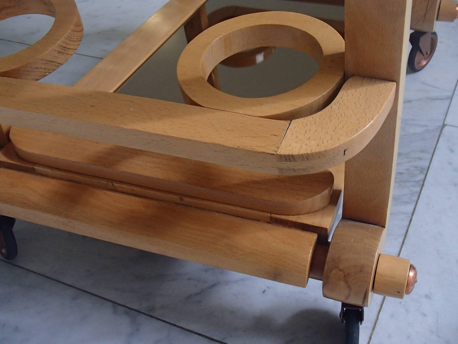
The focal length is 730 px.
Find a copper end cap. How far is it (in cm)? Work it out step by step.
Location: (411, 280)
Endpoints: (408, 294), (413, 264)
Span in pixels = √((413 - 408)² + (294 - 264)²) = 30 px
True span ≈ 2.0 cm
Depth = focal length · true span / span in pixels = 730 · 2.0 / 30 = 48.7 cm
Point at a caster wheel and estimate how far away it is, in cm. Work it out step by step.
Location: (421, 49)
Endpoints: (413, 72), (427, 32)
Span in pixels = √((427 - 413)² + (72 - 32)²) = 42 px
True span ≈ 4.2 cm
Depth = focal length · true span / span in pixels = 730 · 4.2 / 42 = 73.0 cm
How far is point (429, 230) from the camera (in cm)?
58.5
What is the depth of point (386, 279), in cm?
46.9
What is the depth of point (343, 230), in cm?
48.3
